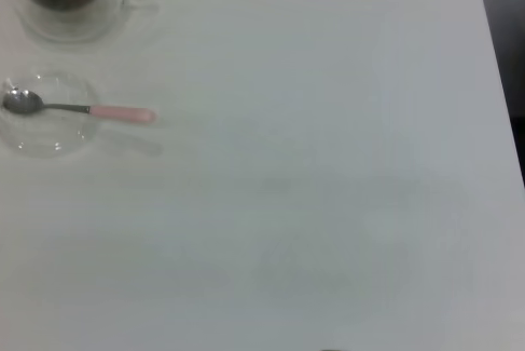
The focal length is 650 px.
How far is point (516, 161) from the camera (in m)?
0.547
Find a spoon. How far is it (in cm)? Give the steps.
Position in the image: (16, 100)
Edges: (1, 98), (149, 122)
Apparent size = sqrt((149 - 1)**2 + (122 - 98)**2) = 150 px
Physical size ~ 12.9 cm
Depth = focal length * physical size / apparent size = 650 * 12.9 / 150 = 55.9 cm
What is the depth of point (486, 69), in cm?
59.5
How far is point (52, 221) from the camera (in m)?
0.516
